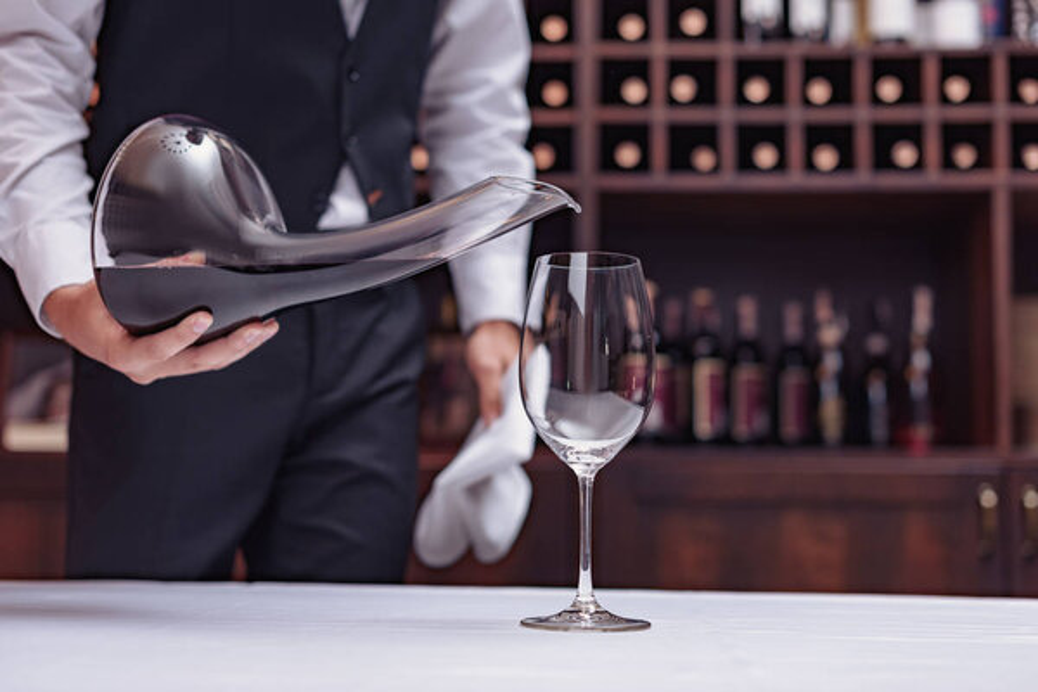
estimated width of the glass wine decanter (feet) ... 0.4
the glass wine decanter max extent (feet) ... 1.1
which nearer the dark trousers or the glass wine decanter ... glass wine decanter
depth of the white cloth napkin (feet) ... 5.7
